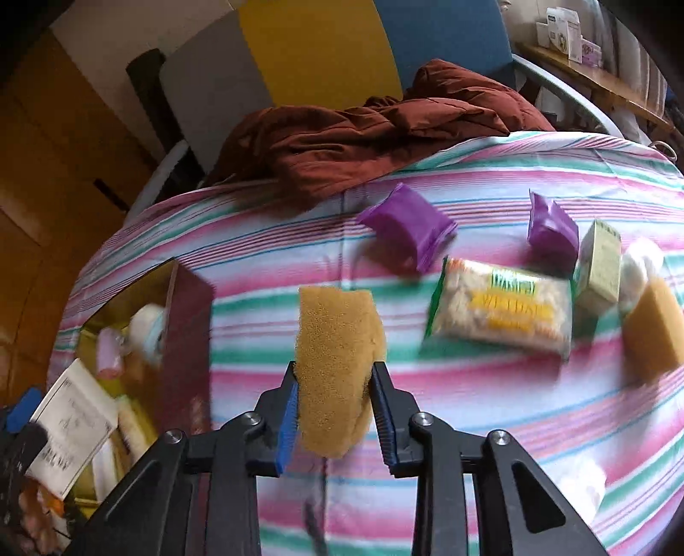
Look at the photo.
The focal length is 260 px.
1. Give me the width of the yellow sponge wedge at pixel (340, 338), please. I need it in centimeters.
Best guess: 3.0 cm.
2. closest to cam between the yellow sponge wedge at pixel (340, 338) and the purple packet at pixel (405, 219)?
The nearer one is the yellow sponge wedge.
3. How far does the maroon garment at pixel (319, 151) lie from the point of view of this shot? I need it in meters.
It's 0.223 m away.
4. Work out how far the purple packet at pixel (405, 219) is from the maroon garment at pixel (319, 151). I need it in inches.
About 4.5 in apart.
